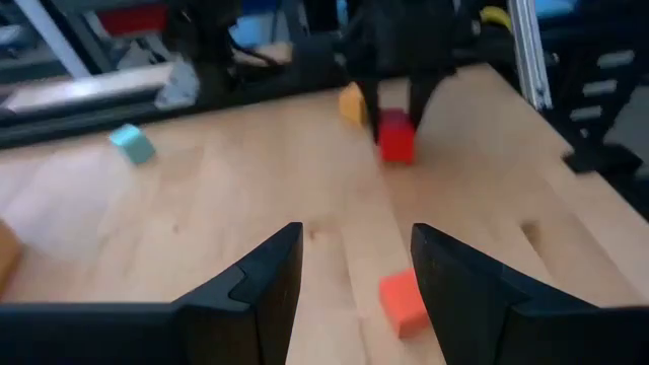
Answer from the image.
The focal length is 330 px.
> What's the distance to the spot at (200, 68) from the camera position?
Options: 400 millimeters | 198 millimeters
400 millimeters
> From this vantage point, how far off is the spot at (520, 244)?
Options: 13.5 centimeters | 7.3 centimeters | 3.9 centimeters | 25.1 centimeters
25.1 centimeters
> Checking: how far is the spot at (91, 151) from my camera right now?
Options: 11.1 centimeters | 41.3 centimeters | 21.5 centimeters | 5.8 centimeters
41.3 centimeters
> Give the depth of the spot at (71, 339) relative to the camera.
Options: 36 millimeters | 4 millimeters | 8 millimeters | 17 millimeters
36 millimeters
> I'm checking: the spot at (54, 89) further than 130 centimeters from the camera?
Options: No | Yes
No
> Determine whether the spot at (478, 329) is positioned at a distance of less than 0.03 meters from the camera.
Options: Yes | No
No
